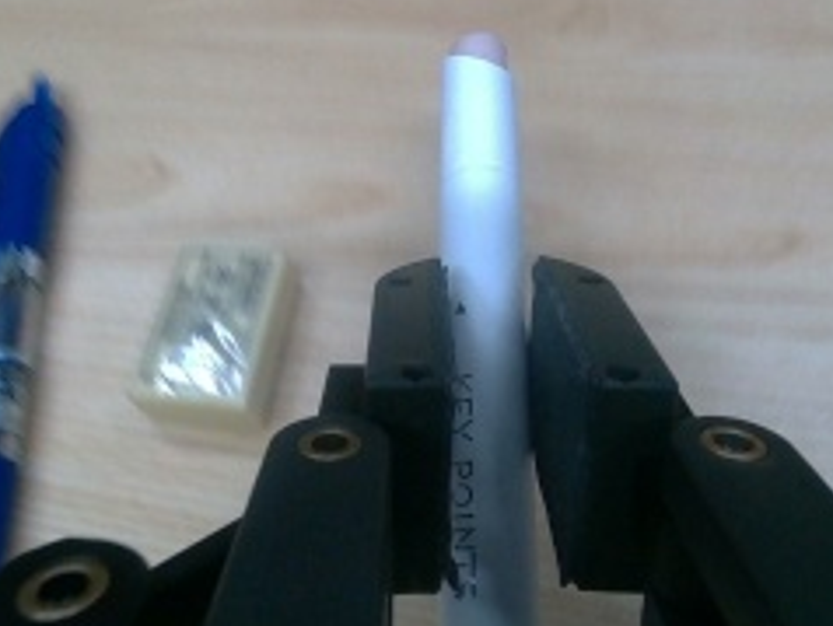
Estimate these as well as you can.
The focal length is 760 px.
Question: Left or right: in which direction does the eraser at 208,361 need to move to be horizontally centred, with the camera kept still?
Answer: Right.

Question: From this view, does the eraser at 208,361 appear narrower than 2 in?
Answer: Yep.

